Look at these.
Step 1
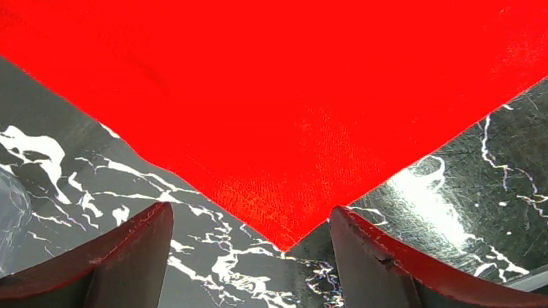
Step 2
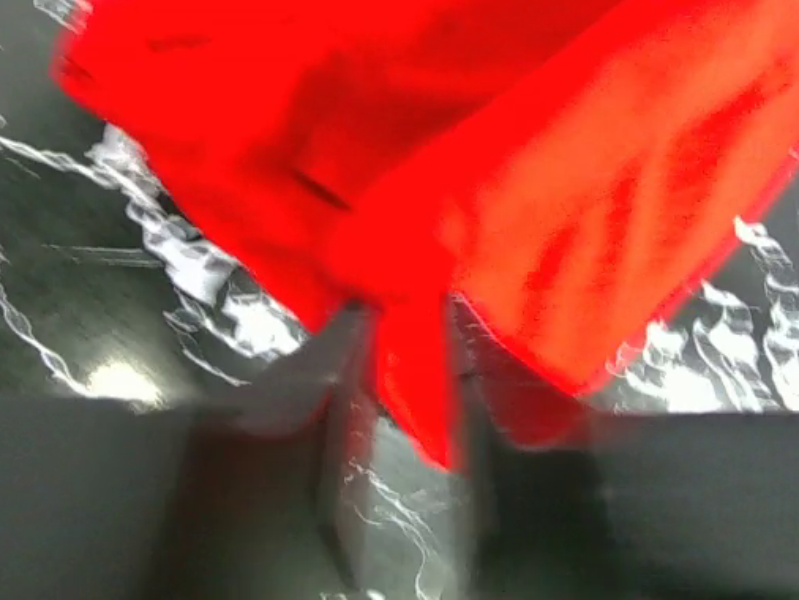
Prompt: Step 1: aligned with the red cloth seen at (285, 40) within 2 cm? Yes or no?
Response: No.

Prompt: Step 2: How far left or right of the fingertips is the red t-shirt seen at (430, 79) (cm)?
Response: Probably 0.7 cm right.

